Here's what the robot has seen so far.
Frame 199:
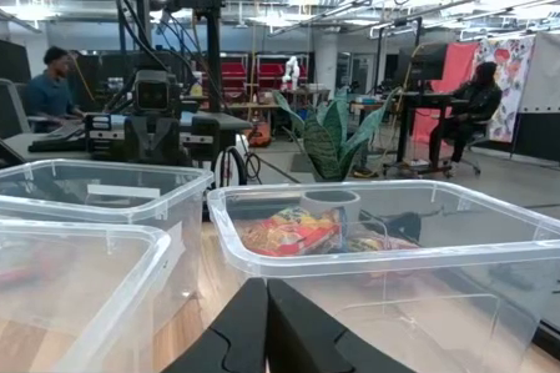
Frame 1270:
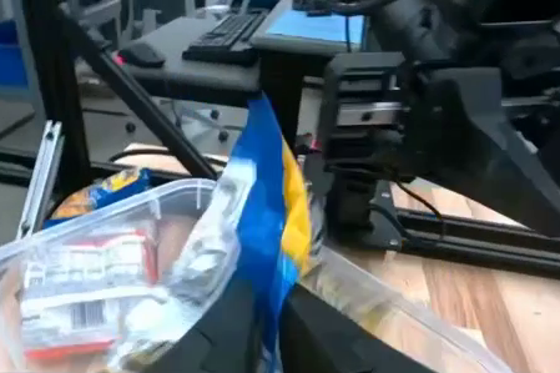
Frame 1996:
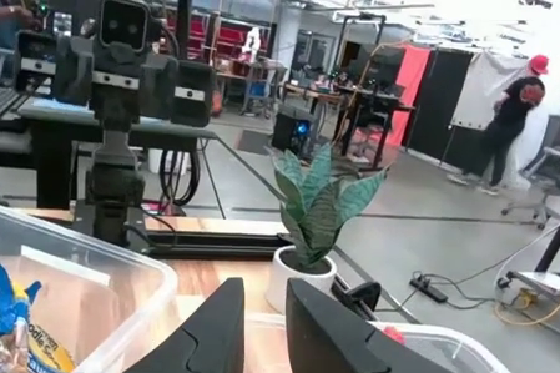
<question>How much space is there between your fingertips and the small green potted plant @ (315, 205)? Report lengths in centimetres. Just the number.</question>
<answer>43.3</answer>
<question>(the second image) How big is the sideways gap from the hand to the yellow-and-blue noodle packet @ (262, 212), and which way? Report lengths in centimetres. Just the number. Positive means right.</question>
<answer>-0.1</answer>
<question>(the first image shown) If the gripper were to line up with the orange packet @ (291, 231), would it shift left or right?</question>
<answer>right</answer>
